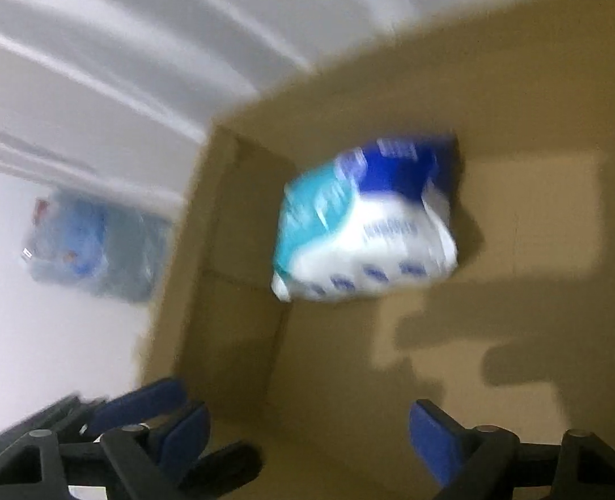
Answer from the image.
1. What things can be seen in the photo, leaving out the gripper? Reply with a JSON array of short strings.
["cardboard box", "blue, teal and white packet", "clear plastic package with blue and red parts", "white ridged surface"]
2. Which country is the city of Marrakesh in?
Marrakesh is in Morocco.
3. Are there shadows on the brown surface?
Yes, there are.
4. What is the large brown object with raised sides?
A cardboard box
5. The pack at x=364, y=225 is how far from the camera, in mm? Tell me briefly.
Approximately 207 millimetres.
